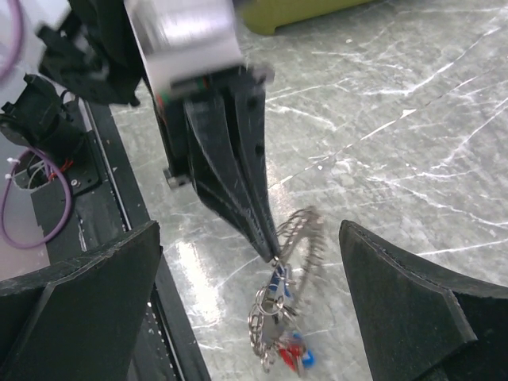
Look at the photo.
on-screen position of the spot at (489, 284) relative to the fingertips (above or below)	Below.
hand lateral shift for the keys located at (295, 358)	Right 4.7 cm.
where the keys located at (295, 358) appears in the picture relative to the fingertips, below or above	Below.
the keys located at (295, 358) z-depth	35.7 cm.
